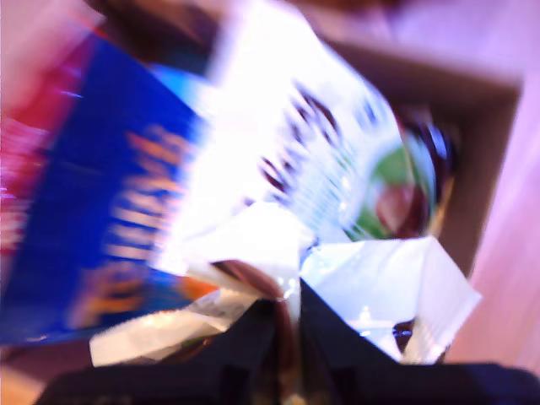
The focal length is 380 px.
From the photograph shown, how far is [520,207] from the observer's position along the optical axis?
210mm

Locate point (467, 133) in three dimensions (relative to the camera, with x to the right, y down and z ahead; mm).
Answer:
(99, -38, 199)

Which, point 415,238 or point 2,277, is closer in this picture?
point 2,277

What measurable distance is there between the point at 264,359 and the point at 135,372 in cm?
4.0

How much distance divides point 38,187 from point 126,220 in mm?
35

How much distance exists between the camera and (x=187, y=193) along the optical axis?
0.158m

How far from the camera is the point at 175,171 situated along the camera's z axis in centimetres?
15.8

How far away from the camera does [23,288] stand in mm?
125

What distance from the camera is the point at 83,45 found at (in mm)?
121

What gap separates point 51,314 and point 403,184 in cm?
15.0

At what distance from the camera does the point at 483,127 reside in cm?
18.0

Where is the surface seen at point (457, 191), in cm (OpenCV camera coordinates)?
(9.1, -0.8, 19.2)

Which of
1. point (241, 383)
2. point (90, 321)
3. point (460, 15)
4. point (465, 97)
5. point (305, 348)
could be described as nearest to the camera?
point (241, 383)

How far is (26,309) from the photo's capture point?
0.419 feet

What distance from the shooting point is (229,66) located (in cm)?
14.8

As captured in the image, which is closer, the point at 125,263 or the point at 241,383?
the point at 241,383

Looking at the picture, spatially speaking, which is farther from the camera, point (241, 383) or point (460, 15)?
point (460, 15)

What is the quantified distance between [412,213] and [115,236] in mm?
130

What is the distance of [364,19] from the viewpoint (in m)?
0.220

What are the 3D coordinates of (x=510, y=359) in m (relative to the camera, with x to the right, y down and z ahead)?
(0.129, 0.084, 0.211)

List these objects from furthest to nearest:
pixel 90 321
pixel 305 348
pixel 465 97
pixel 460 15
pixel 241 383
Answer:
pixel 460 15 > pixel 465 97 > pixel 90 321 > pixel 305 348 > pixel 241 383

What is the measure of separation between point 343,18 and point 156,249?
0.547ft

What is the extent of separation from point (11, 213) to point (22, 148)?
0.067 ft
